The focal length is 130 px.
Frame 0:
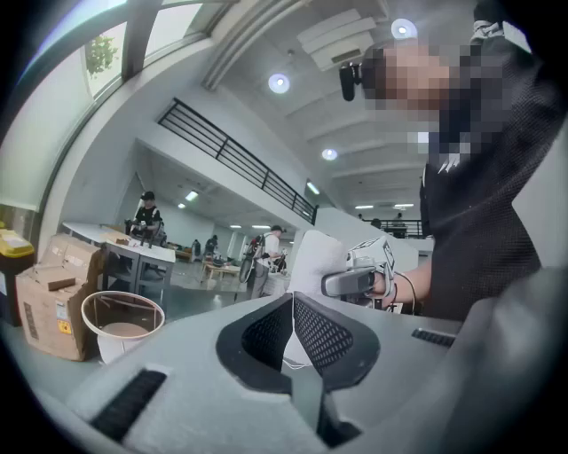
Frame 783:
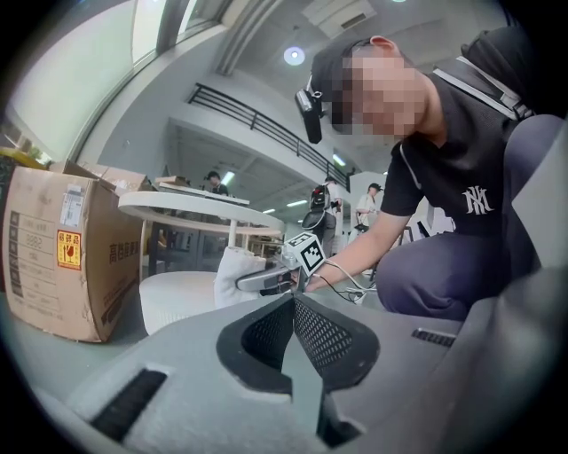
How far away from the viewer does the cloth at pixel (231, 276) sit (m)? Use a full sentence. The distance between the lens and the cloth at pixel (231, 276) is 0.23 metres.
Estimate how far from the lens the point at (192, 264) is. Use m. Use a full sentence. The estimated depth of the point at (192, 264) from the camera is 1.03 metres.
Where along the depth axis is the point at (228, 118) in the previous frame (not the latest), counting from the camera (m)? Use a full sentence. The camera is separated from the point at (228, 118) in the previous frame (not the latest) by 3.12 metres.
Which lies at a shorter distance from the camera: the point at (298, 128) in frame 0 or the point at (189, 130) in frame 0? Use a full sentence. Between the point at (298, 128) in frame 0 and the point at (189, 130) in frame 0, the one closer to the camera is the point at (189, 130) in frame 0.
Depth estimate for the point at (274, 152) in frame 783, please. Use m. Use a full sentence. The point at (274, 152) in frame 783 has a depth from the camera of 3.18 metres.
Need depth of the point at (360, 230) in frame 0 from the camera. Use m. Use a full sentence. As far as I can tell, the point at (360, 230) in frame 0 is 4.98 metres from the camera.
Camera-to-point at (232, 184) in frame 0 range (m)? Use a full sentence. As far as I can tell, the point at (232, 184) in frame 0 is 3.19 metres from the camera.
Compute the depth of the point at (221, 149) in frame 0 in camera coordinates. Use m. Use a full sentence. The point at (221, 149) in frame 0 appears at a camera distance of 3.06 metres.
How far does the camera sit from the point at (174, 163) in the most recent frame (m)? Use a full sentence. Looking through the camera, the point at (174, 163) in the most recent frame is about 3.45 metres away.
